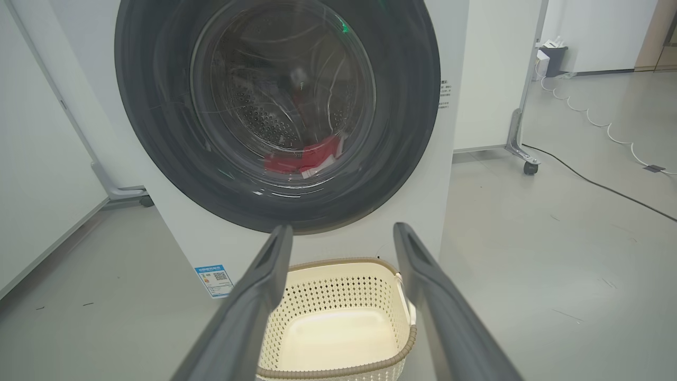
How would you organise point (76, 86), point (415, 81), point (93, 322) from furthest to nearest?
point (76, 86) > point (93, 322) > point (415, 81)

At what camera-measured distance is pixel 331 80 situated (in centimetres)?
45.1

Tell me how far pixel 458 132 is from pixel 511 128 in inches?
9.09

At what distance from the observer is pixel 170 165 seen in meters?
0.421

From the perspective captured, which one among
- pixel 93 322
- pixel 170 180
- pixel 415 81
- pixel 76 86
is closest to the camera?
pixel 415 81

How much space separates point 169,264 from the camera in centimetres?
79.0

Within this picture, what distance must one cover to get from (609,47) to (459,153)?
257.0 cm

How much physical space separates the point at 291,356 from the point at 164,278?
18.84 inches

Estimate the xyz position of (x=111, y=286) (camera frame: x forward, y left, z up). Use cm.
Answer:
(73.4, 66.3, -24.3)

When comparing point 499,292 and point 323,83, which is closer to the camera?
point 323,83

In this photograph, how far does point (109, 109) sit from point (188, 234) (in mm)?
257

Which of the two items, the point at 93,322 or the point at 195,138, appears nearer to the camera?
the point at 195,138

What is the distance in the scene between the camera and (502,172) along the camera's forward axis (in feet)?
3.465

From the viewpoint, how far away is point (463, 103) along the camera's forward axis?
994 millimetres

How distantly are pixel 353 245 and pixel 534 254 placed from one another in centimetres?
50.1

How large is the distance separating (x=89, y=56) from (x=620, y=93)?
3.014 metres

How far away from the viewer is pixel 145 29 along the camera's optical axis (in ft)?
1.070

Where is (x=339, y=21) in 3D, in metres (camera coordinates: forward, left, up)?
(0.366, -0.001, 0.259)

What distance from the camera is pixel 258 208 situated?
46.8 centimetres

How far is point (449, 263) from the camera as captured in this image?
2.230 ft

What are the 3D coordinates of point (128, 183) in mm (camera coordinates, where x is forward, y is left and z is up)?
(1105, 916, 82)

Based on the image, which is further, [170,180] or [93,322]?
[93,322]

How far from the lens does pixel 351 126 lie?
48.8cm
